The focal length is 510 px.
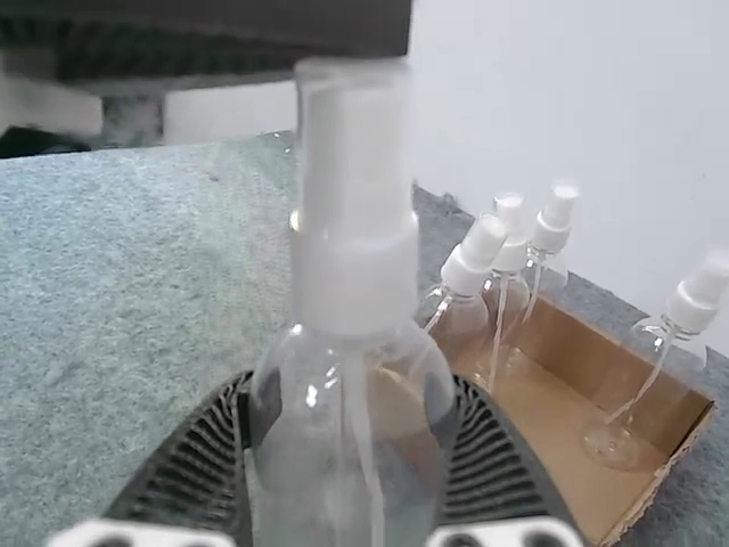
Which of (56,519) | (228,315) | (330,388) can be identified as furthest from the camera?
(228,315)

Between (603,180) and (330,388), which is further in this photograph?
(603,180)

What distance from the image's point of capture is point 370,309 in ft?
0.315

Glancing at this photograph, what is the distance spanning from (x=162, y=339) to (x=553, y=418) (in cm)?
31.7

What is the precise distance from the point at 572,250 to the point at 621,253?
0.058m

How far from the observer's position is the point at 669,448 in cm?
38.9

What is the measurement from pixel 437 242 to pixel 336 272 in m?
0.576

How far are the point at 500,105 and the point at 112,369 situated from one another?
0.509 meters

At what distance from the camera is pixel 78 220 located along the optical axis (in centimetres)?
53.4

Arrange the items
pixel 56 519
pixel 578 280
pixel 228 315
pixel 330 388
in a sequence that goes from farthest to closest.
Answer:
pixel 578 280
pixel 228 315
pixel 56 519
pixel 330 388

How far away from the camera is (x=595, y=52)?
1.723 feet

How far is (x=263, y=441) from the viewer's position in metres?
0.110

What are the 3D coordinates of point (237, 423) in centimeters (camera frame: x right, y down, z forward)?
(-2.9, 3.1, 10.7)

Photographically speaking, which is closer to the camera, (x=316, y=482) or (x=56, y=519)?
(x=316, y=482)

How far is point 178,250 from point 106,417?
0.204 meters

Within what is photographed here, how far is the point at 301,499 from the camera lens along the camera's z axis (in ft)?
0.369

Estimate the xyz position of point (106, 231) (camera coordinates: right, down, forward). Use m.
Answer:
(-0.270, -0.043, 0.518)

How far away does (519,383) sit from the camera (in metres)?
0.441

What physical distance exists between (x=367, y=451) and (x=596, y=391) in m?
0.367

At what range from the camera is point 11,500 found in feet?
0.957

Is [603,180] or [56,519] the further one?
[603,180]

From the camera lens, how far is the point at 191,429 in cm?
10.2

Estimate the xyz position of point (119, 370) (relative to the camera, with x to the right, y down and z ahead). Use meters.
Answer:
(-0.186, 0.070, 0.375)
